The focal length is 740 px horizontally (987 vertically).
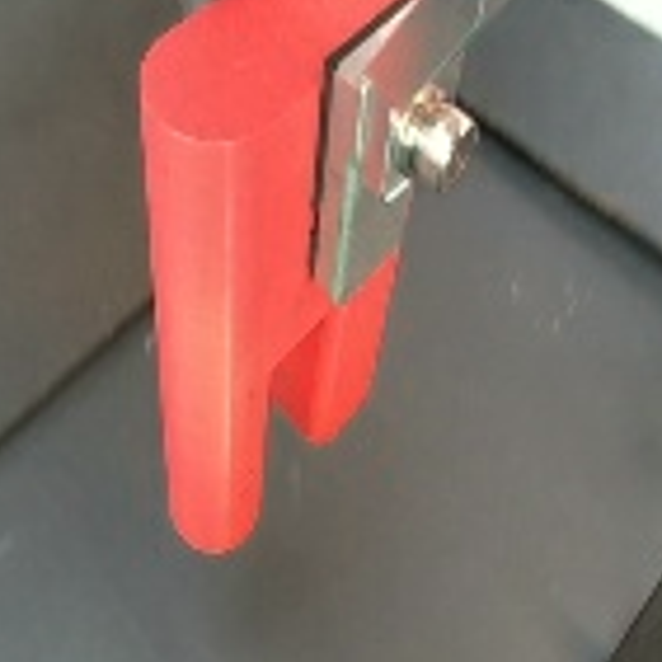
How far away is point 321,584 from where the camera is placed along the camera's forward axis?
27.3 cm

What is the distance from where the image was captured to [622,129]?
1.158 ft

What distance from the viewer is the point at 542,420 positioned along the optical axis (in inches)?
12.30

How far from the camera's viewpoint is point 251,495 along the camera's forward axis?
0.184m

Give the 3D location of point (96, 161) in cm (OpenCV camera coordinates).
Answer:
(-9.9, -5.4, 30.3)

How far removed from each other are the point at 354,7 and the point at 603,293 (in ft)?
0.805

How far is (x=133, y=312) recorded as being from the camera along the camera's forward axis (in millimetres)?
316

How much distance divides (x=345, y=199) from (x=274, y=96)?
0.063 ft

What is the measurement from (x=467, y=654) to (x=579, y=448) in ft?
0.274

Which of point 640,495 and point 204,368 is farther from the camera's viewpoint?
point 640,495

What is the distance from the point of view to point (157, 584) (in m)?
0.268

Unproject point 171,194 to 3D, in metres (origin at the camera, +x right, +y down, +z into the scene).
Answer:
(-0.027, -0.017, 0.121)

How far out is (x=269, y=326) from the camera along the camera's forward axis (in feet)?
0.482

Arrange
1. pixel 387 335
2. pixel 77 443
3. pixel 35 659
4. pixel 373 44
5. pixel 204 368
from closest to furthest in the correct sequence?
1. pixel 373 44
2. pixel 204 368
3. pixel 35 659
4. pixel 77 443
5. pixel 387 335

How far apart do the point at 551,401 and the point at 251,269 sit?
21.5cm

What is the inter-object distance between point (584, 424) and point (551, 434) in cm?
1.4

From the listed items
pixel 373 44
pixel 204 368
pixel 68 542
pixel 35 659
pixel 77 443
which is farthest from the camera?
pixel 77 443

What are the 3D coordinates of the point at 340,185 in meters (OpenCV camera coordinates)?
(0.001, -0.019, 0.128)

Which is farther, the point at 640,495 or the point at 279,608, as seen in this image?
the point at 640,495

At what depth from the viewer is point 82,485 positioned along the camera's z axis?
0.935ft

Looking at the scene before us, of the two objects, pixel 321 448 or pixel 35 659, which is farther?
pixel 321 448

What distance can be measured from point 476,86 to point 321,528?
195 mm

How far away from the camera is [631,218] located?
0.351m
